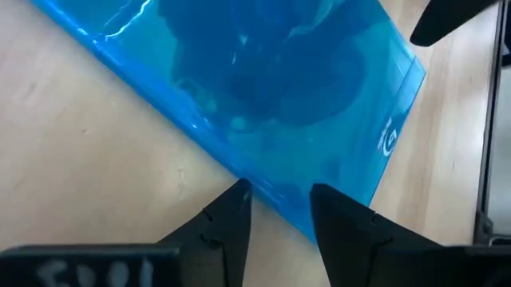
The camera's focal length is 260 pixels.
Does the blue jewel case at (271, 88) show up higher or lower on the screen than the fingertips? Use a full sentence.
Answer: In the image, the blue jewel case at (271, 88) appears higher than the fingertips.
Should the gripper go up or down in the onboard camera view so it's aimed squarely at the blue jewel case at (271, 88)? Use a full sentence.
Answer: For the fingers to point right at the blue jewel case at (271, 88), the wrist-cam view says move up.
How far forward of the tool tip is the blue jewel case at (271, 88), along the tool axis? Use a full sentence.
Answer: The axial distance from the jaws to the blue jewel case at (271, 88) is 0.035 metres.
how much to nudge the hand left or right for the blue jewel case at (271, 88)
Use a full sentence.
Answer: Lining my fingers up with the blue jewel case at (271, 88) takes a sideways move of 0.003 metres left.
